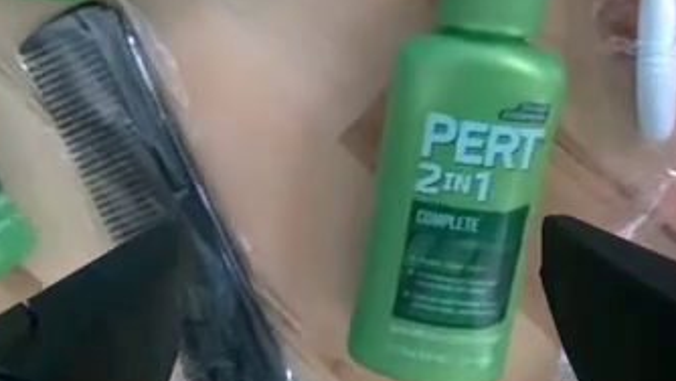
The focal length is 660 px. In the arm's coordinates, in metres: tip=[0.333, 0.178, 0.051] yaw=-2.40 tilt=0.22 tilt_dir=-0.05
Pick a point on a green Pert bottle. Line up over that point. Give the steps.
Green Pert bottle: at (450, 177)
Going straight down, the gripper lands at: (388, 180)
Offset right in the picture ≈ 0.013 m
Offset up in the picture ≈ 0.001 m
Picture right, in the arm's axes = (cos(yaw), sin(yaw)) = (cos(-2.40), sin(-2.40)) = (-0.737, -0.675)
Picture up, in the arm's axes = (-sin(yaw), cos(yaw)) = (0.675, -0.737)
Move = offset right × picture right + offset up × picture up = 0.013 × (-0.737, -0.675) + 0.001 × (0.675, -0.737) = (-0.009, -0.010) m
Goal = tip + move = (0.333, 0.178) + (-0.009, -0.010) = (0.324, 0.168) m
Length of the move = √((-0.009)² + (-0.010)²) = 0.013 m
Lined up before moving (within 0.02 m)? 0.013 < 0.02, so yes
